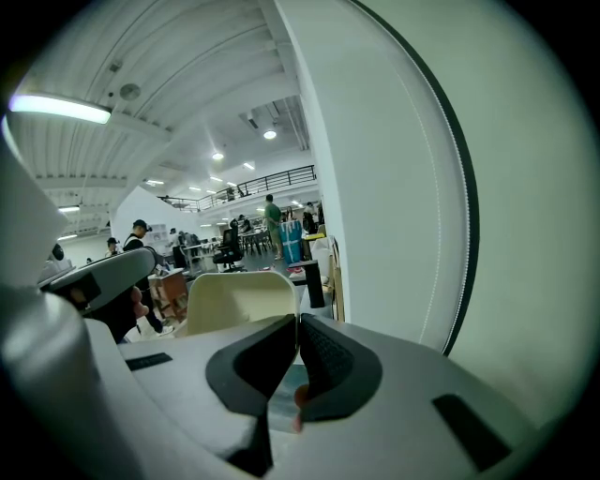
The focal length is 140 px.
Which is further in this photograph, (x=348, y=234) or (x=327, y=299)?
(x=327, y=299)

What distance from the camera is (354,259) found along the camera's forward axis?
0.201 metres

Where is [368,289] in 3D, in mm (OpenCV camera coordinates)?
(111, 77, 207)

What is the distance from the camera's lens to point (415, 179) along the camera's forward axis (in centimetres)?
16.5

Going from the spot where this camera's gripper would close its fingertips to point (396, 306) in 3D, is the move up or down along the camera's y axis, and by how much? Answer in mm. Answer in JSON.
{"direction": "down", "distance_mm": 59}

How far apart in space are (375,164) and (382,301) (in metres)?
0.215

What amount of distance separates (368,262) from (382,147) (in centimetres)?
17.3

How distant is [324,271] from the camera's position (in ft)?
4.989

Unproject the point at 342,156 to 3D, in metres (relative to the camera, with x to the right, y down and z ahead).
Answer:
(0.061, -0.121, 0.178)

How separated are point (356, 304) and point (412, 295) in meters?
0.101

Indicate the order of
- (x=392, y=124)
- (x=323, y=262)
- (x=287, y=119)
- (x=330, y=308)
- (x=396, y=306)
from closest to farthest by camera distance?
(x=392, y=124) < (x=396, y=306) < (x=330, y=308) < (x=323, y=262) < (x=287, y=119)

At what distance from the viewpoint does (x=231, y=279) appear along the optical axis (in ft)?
0.449

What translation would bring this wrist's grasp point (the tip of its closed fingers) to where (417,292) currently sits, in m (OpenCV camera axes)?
(0.208, 0.034, 0.085)

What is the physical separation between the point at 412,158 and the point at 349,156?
10.1 cm

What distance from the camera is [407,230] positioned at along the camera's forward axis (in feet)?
0.589

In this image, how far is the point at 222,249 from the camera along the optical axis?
268.0cm

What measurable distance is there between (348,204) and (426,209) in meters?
0.125

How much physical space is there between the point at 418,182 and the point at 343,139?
12.9 cm

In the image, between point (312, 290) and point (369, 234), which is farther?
point (312, 290)

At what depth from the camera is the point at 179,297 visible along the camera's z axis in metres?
1.769

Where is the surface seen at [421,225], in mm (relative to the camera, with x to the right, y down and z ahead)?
(184, -23, 174)

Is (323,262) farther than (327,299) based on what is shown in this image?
Yes

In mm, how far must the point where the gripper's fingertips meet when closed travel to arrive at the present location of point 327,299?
493

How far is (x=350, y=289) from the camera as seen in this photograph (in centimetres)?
21.3

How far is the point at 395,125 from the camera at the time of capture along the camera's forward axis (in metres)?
0.155

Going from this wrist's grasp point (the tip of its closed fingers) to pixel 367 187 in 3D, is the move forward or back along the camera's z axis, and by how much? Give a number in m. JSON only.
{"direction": "forward", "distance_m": 0.074}

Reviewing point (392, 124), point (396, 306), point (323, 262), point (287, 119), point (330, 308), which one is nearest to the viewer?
point (392, 124)
